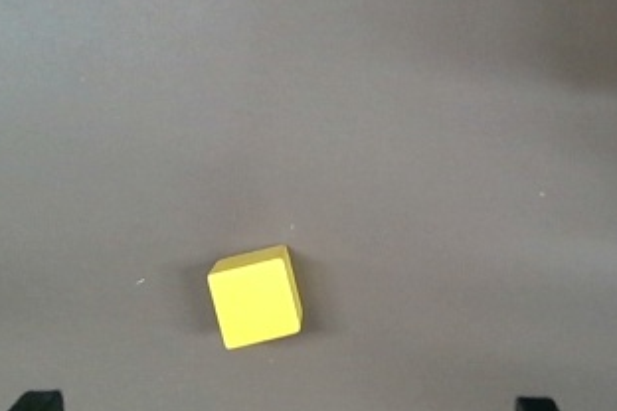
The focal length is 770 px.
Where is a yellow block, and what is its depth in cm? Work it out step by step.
Location: (252, 283)
Edges: (216, 306), (295, 287)
Size in pixels = √((295 - 216)² + (306 - 287)²) = 81 px
True size ≈ 5.1 cm
Distance from the camera = focal length × true size / size in pixels = 770 × 5.1 / 81 = 48.5 cm
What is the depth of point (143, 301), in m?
0.53
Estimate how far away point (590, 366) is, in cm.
53.3
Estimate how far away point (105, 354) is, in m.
0.53
